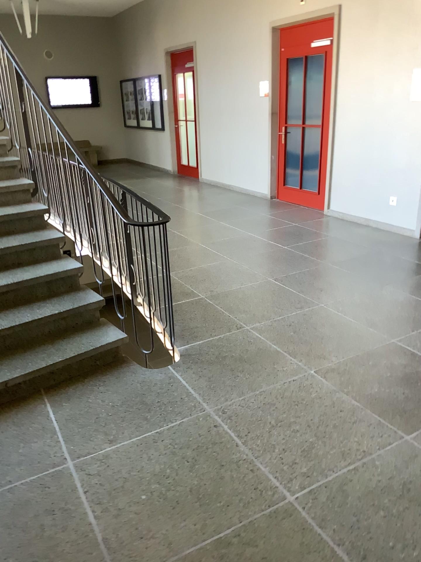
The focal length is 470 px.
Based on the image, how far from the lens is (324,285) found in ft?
13.0

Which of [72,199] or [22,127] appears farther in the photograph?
[22,127]

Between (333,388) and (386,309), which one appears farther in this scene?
(386,309)

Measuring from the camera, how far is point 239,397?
8.31 feet

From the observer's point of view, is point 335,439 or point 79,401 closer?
point 335,439

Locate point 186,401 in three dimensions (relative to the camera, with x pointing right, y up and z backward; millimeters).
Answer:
(-125, -686, -2518)

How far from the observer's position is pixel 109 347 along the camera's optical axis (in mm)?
2904

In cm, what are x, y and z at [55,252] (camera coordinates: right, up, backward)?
(-115, 17, -345)

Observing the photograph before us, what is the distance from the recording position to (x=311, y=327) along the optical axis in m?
3.26

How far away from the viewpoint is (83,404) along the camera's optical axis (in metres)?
2.52

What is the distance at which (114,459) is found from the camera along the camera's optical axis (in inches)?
83.3

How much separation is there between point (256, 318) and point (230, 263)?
121 cm

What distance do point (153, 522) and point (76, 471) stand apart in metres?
0.46

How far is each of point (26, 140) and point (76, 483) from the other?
10.6ft

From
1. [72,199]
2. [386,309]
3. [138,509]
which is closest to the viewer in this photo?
[138,509]

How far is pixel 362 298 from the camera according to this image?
3.68 m

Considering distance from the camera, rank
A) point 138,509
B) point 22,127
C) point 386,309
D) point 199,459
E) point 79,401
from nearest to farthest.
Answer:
point 138,509, point 199,459, point 79,401, point 386,309, point 22,127

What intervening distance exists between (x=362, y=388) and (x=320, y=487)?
0.78 meters

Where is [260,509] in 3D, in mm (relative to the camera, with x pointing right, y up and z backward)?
(201, -918, -1825)

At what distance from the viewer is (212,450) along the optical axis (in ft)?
7.07

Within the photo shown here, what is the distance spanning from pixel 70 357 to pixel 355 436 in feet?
5.37

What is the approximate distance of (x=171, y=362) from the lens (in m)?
2.89

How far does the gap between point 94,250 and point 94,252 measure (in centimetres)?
2
